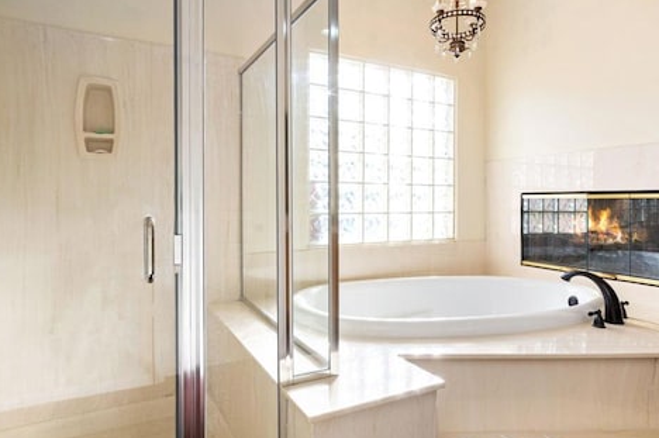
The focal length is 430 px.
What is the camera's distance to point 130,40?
1438mm

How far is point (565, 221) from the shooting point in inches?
117

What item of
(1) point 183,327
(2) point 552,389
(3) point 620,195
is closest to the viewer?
(1) point 183,327

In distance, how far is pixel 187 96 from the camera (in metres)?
1.34

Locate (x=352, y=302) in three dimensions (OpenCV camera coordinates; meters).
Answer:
(0.16, 0.54, 2.82)

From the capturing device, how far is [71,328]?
1.46 m

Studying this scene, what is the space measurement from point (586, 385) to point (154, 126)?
6.36 ft

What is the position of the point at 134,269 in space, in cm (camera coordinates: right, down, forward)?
(-66, 17, 147)

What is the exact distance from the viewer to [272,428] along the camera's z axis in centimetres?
147

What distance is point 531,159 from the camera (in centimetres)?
320

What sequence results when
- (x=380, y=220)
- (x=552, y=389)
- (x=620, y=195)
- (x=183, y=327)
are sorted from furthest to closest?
(x=380, y=220)
(x=620, y=195)
(x=552, y=389)
(x=183, y=327)

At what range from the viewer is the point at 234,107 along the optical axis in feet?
4.69

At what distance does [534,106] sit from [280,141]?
250 centimetres

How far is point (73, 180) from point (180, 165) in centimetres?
39

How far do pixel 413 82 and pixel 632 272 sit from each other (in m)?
1.99

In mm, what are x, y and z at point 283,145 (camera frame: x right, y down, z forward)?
(-157, -255, 1476)

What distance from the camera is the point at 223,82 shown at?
1.41m

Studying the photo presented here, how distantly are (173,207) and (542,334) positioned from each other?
168 cm

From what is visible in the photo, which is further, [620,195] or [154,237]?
[620,195]

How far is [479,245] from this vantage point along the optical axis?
11.7 feet

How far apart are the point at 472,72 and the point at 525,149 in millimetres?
816

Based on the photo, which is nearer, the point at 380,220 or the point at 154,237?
the point at 154,237

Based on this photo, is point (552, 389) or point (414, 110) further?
point (414, 110)
